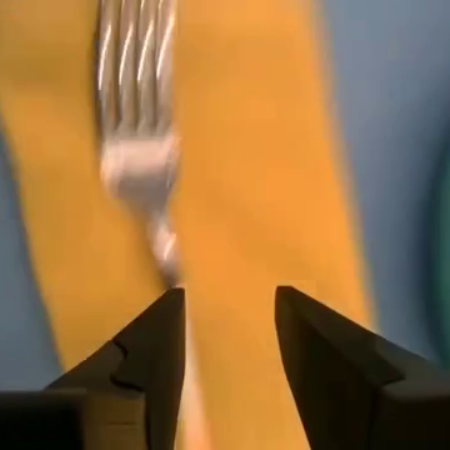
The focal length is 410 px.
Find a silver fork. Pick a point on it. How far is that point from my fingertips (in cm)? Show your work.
Where the fingertips would meet: at (226, 299), depth ≈ 11.0 cm
Silver fork: at (138, 119), depth ≈ 13.6 cm
Ahead = object depth - fingertip depth = 13.6 - 11.0 = 2.6 cm
Right of the fingertips ≈ -2.7 cm
Down from the fingertips ≈ -5.6 cm
Total distance = √(ahead² + right² + down²) = √(2.6² + (-2.7)² + (-5.6)²) = 6.7 cm
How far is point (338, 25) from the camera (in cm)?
18.2
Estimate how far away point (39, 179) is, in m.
0.124
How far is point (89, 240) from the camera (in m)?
0.131
